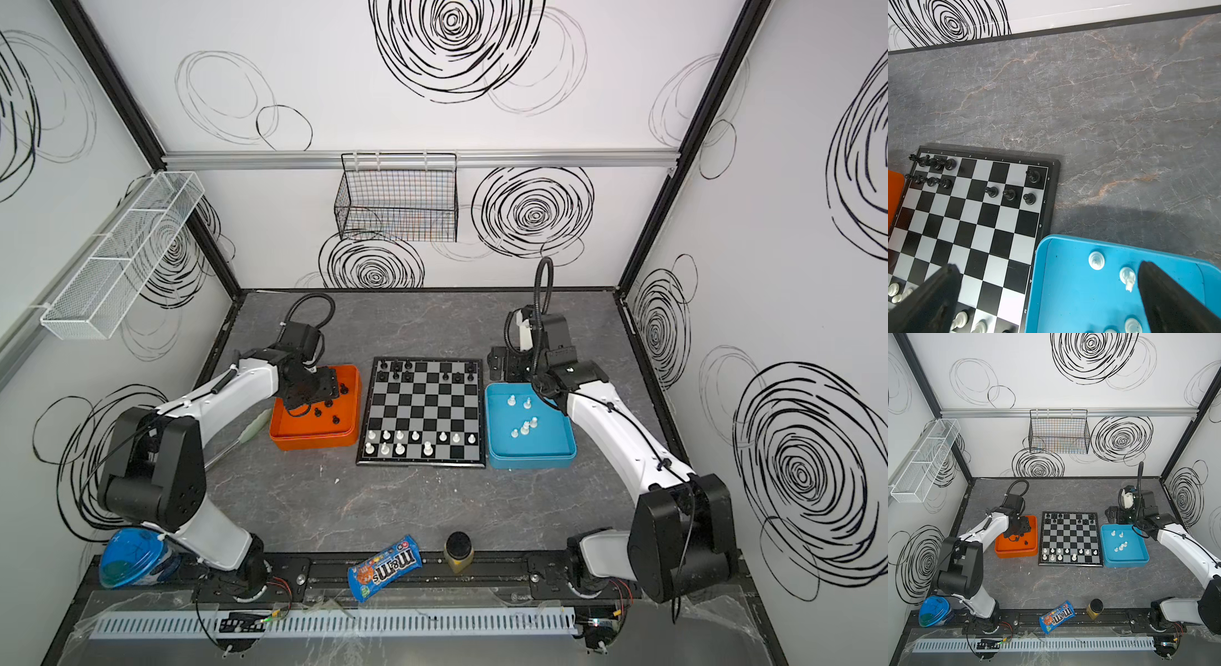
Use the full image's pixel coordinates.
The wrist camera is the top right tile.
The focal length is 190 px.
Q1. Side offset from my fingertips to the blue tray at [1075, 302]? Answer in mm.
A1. Something like 36 millimeters to the right.

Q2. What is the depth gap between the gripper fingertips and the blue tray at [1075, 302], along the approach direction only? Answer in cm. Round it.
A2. 7 centimeters.

